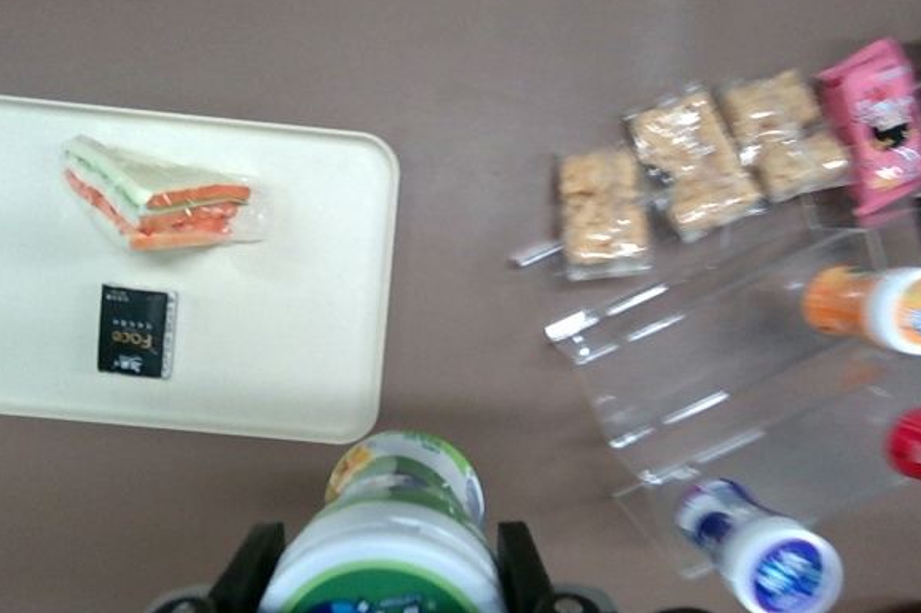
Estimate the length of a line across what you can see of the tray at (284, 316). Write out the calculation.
Physical size ≈ 27.0 cm
Opposite edges: (143, 426), (171, 115)
Size in the image = √((171 - 143)² + (426 - 115)²) = 312 px
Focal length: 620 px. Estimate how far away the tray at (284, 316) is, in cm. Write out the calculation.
Distance = focal length × physical size / size in the image = 620 × 27.0 / 312 = 53.7 cm
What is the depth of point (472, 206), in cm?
52.9
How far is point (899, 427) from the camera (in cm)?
40.0
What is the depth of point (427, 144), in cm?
52.2
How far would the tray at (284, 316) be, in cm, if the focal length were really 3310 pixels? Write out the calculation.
Distance = focal length × physical size / size in the image = 3310 × 27.0 / 312 = 286.4 cm
